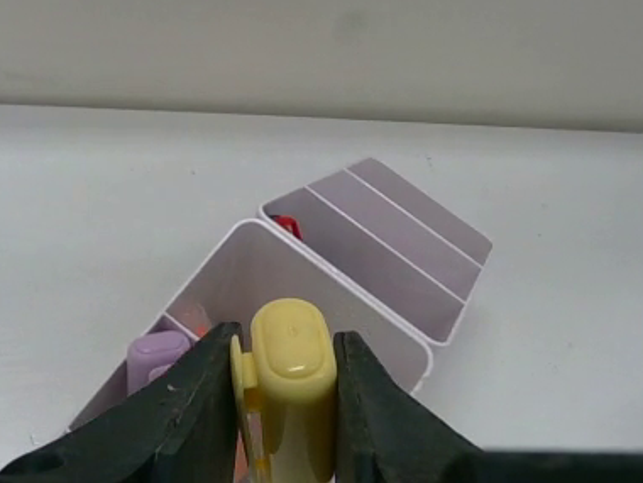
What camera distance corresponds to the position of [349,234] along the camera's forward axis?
31.0cm

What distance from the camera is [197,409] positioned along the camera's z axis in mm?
95

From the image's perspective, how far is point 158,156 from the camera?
1.466 feet

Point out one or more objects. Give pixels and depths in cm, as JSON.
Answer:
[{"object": "yellow highlighter", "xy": [295, 427], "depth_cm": 11.5}, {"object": "containers", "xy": [359, 265], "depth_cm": 31.2}]

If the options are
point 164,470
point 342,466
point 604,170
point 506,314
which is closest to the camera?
point 164,470

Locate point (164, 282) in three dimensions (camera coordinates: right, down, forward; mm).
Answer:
(-93, 24, 390)

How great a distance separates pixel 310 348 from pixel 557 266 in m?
0.425

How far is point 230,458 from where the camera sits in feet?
0.420

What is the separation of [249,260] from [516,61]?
1.161 ft

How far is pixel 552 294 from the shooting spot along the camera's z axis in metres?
0.481

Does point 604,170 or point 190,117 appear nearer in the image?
point 190,117

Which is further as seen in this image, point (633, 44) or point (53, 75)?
point (633, 44)

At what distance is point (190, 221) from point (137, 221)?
0.033 m

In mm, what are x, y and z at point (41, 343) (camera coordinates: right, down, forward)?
(-148, 54, 345)

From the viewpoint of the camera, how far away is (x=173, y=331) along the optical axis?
250mm

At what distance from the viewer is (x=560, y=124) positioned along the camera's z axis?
61.5 cm

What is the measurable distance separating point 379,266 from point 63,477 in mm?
249

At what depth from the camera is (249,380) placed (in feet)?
0.383
